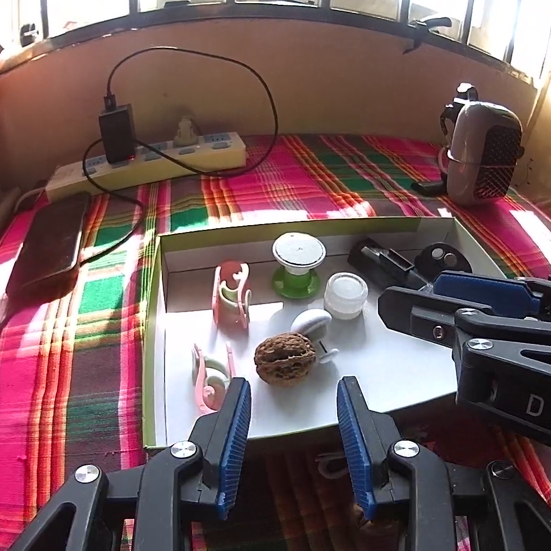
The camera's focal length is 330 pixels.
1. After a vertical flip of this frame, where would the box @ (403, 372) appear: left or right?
Right
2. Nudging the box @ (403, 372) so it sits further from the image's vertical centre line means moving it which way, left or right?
Right
